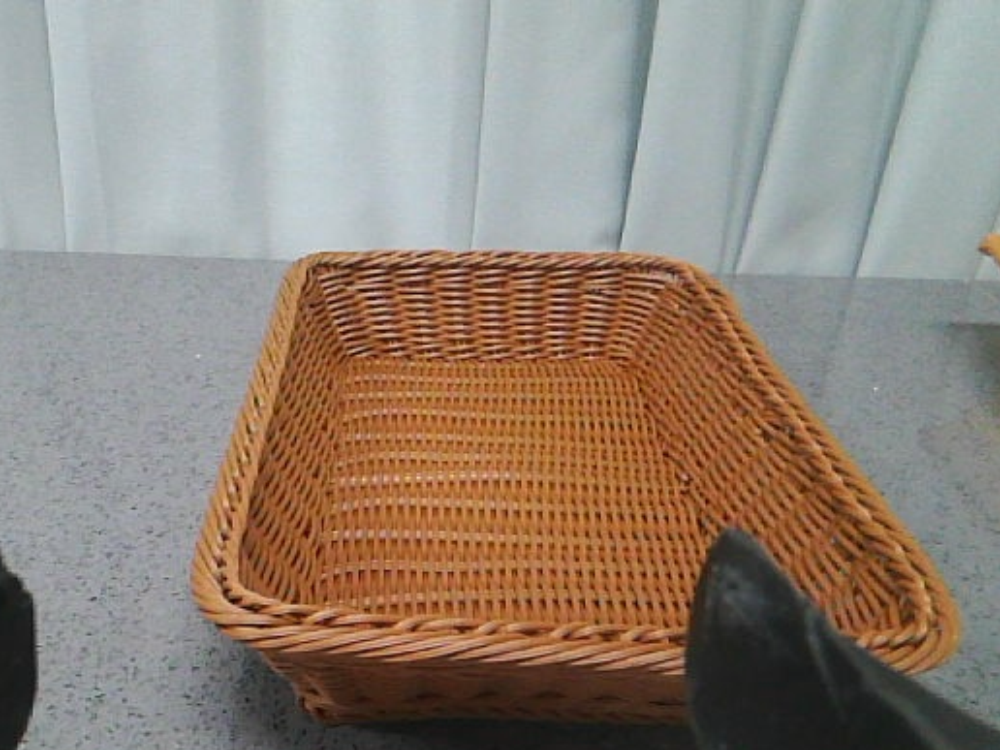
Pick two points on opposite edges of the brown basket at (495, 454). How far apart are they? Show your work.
Actual size ≈ 24.0 cm
Edges: (218, 486), (869, 486)
Apparent size = 869 − 218 = 651 px
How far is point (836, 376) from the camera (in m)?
0.59
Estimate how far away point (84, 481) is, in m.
0.46
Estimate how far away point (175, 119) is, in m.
0.69
